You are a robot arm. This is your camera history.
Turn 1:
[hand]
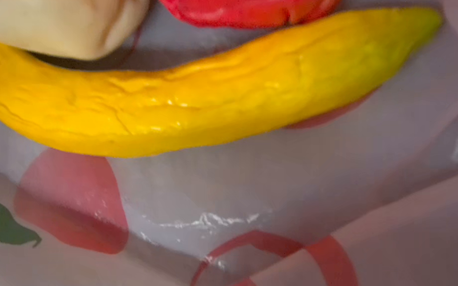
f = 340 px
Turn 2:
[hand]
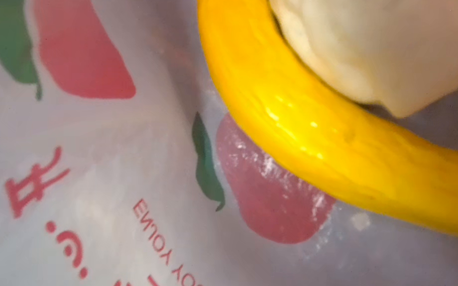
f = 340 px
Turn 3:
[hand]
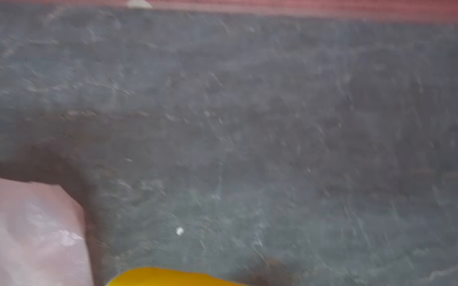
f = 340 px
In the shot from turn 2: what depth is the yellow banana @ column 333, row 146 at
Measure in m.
0.115

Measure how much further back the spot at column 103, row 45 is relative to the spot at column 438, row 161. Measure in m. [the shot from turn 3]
0.062

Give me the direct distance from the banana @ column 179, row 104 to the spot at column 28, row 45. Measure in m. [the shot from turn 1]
0.058

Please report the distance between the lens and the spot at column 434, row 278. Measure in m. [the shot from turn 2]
0.138

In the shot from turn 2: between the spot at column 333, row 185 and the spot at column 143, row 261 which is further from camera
spot at column 143, row 261

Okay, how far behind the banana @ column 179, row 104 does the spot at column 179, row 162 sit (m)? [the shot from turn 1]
0.029

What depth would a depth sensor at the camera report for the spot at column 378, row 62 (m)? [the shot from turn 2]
0.108

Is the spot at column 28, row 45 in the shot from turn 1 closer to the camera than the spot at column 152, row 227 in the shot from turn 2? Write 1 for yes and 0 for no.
1

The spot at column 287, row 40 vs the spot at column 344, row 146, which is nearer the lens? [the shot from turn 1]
spot at column 287, row 40

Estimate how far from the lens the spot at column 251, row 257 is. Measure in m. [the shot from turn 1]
0.128

